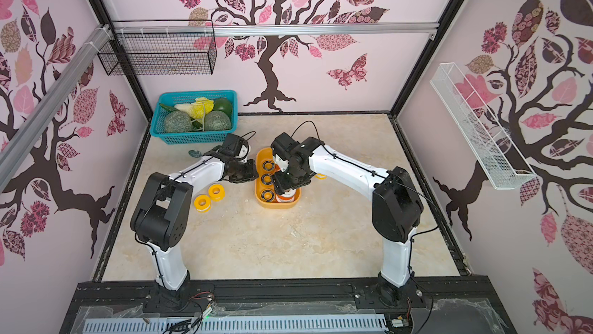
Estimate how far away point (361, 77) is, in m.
1.142
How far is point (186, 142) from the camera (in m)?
1.104
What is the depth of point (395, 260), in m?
0.593
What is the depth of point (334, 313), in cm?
73.0
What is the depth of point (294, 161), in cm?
66.3
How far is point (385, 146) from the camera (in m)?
1.116
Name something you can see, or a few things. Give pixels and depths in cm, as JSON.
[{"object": "yellow tape roll", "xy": [217, 192], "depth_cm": 96.2}, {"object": "black base rail", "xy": [137, 307], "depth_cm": 73.4}, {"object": "yellow white cabbage toy", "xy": [197, 110], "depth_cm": 113.1}, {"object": "yellow tape roll", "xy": [202, 203], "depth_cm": 93.2}, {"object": "teal plastic basket", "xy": [159, 133], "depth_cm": 108.7}, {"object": "dark green avocado", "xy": [223, 104], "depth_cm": 115.8}]
